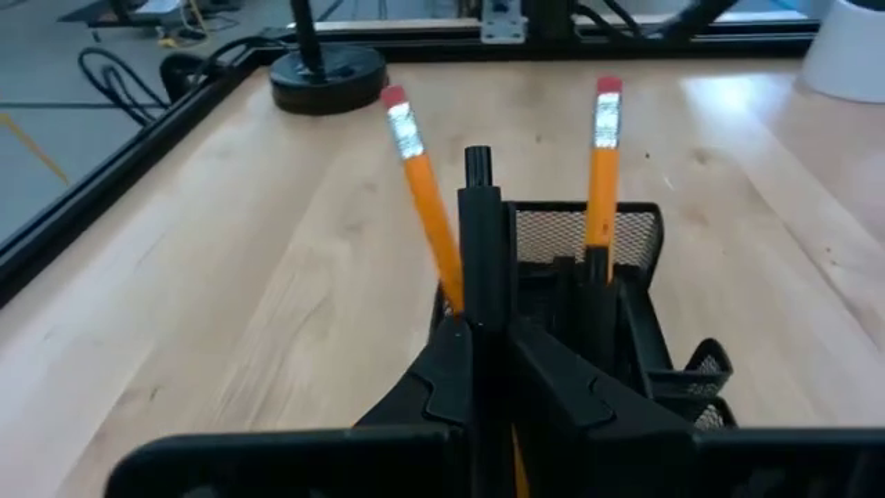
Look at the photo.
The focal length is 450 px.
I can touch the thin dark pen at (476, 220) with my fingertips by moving 0 inches to the left, 1 inch up and 0 inches forward.
